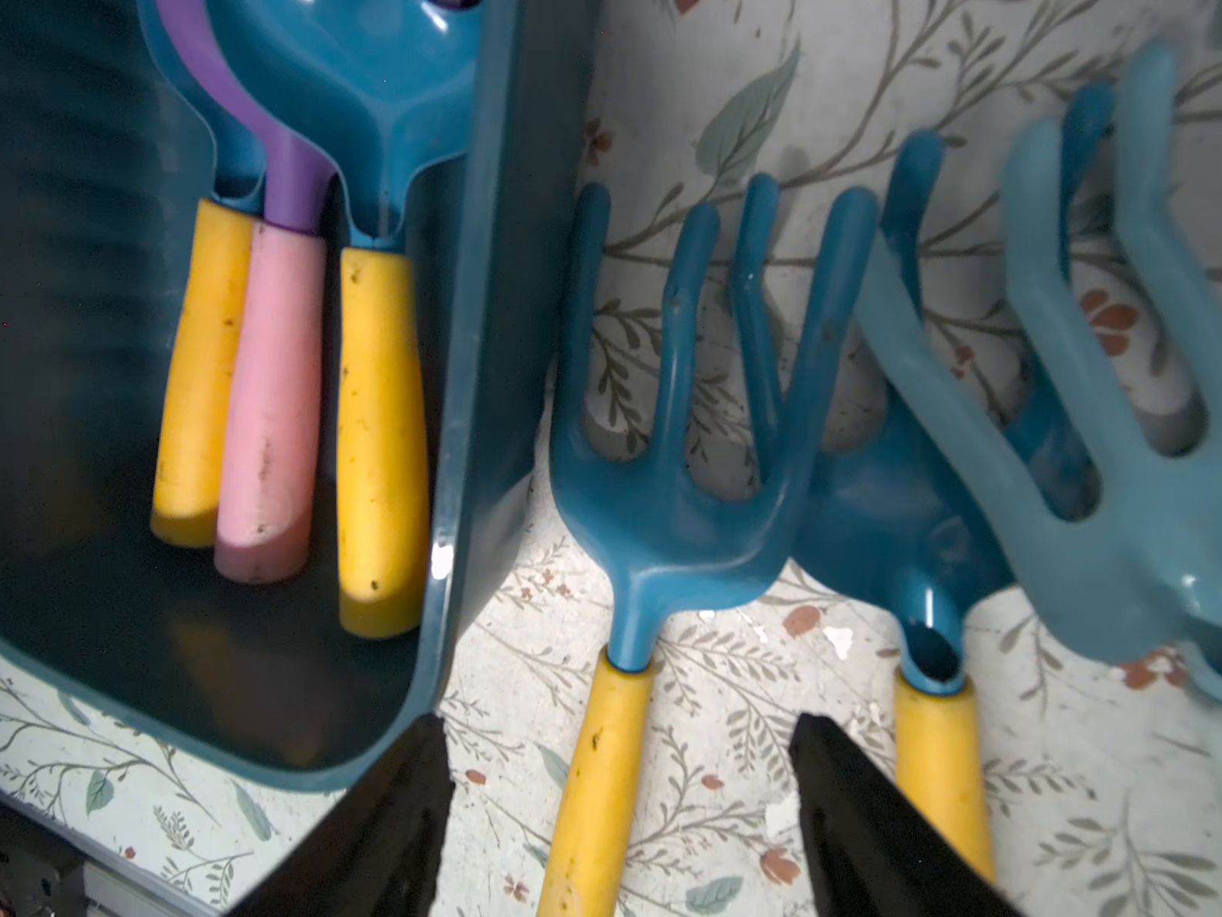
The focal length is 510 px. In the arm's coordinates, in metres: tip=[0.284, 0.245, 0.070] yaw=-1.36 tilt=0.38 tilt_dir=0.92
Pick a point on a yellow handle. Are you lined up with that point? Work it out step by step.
Yellow handle: pixel (597, 810)
Where the gripper would land: (675, 615)
Error right in the image ≈ -0.022 m
Error up in the image ≈ -0.059 m
Image right, in the arm's axes = (cos(yaw), sin(yaw)) = (cos(-1.36), sin(-1.36)) = (0.209, -0.978)
Image up, in the arm's axes = (-sin(yaw), cos(yaw)) = (0.978, 0.209)
Move = error right × image right + error up × image up = -0.022 × (0.209, -0.978) + (-0.059) × (0.978, 0.209) = (-0.062, 0.009) m
New position = tip + move = (0.284, 0.245) + (-0.062, 0.009) = (0.222, 0.254) m
Length of the move = √((-0.062)² + 0.009²) = 0.063 m
Lined up (within 0.02 m)? 0.063 ≥ 0.02, so no
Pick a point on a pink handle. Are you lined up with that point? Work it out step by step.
Pink handle: pixel (266, 501)
Where the gripper would land: (675, 615)
Error right in the image ≈ -0.123 m
Error up in the image ≈ 0.024 m
Image right, in the arm's axes = (cos(yaw), sin(yaw)) = (cos(-1.36), sin(-1.36)) = (0.209, -0.978)
Image up, in the arm's axes = (-sin(yaw), cos(yaw)) = (0.978, 0.209)
Move = error right × image right + error up × image up = -0.123 × (0.209, -0.978) + 0.024 × (0.978, 0.209) = (-0.002, 0.125) m
New position = tip + move = (0.284, 0.245) + (-0.002, 0.125) = (0.282, 0.370) m
Length of the move = √((-0.002)² + 0.125²) = 0.125 m
Lined up (within 0.02 m)? 0.125 ≥ 0.02, so no
